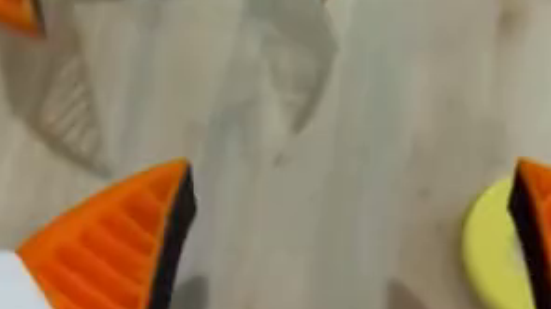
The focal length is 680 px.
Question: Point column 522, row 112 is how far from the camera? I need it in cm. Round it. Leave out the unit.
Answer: 40

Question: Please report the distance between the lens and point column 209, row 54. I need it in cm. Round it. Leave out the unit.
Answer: 40

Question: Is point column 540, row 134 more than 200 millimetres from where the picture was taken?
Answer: yes

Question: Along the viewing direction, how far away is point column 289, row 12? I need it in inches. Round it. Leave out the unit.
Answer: 16

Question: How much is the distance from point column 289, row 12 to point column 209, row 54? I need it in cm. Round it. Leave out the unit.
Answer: 5

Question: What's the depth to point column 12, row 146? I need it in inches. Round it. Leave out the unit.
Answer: 15

